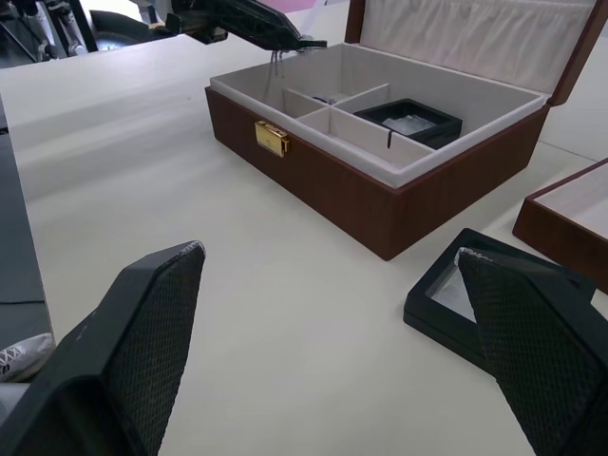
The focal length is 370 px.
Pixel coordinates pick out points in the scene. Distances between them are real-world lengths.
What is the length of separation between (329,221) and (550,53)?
0.686ft

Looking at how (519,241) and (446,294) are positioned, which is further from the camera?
(519,241)

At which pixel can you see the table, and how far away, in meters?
(323,313), 0.199 meters

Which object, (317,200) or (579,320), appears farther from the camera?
(317,200)

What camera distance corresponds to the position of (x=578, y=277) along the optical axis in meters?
0.18

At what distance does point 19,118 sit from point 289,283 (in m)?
0.41

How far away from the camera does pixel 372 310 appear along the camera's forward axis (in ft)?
0.65

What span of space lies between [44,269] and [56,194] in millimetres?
94

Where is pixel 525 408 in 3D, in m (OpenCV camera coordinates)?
(0.045, 0.037, 0.074)

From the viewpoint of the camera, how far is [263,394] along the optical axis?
16.4cm

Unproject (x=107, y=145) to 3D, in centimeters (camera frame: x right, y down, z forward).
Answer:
(-19.3, -8.0, 36.3)

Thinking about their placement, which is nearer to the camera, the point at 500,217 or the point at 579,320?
the point at 579,320

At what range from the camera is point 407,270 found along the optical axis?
22.1cm

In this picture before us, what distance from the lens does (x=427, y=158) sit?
20.7 cm

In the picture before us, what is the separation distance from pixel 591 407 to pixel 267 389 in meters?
0.13

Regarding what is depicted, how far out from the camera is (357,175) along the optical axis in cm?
21.2

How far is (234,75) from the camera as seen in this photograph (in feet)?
1.11

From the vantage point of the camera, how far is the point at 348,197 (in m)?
0.23
